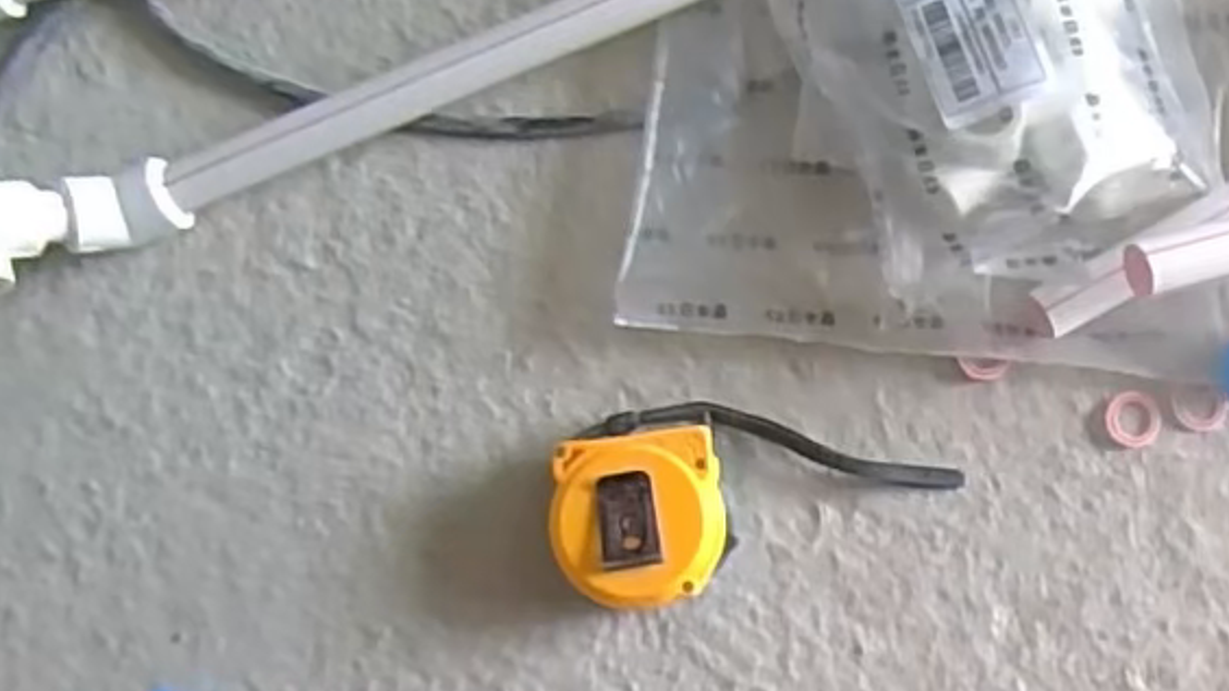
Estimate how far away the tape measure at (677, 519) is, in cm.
45.9
